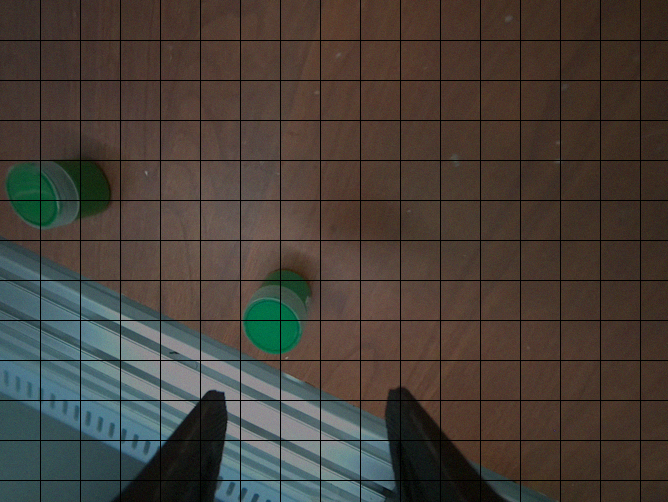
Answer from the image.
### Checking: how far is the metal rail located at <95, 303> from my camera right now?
approx. 202 mm

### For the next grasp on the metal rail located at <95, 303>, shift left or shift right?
left

